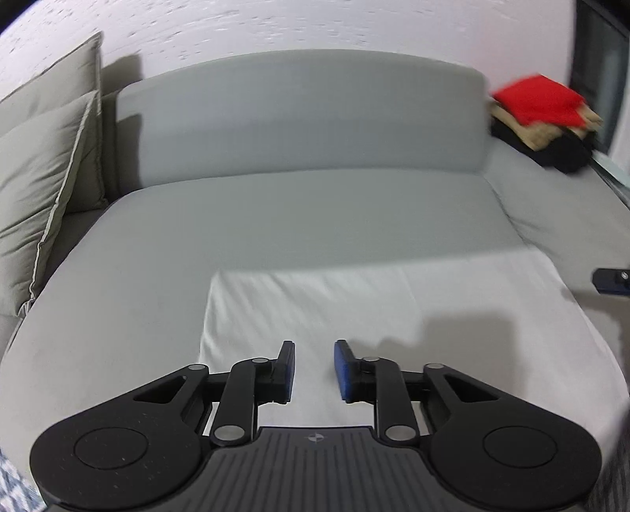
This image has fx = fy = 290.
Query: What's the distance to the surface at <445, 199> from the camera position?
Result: Maybe 45.7 centimetres.
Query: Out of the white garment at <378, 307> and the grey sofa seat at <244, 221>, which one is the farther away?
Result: I think the grey sofa seat.
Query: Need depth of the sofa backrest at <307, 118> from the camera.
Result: Roughly 52.6 centimetres from the viewpoint.
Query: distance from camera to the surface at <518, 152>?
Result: It's 49.5 centimetres away.
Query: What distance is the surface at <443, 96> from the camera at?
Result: The surface at <443, 96> sits about 49.8 centimetres away.
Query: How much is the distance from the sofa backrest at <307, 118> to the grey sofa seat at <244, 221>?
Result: Around 26.7 centimetres.
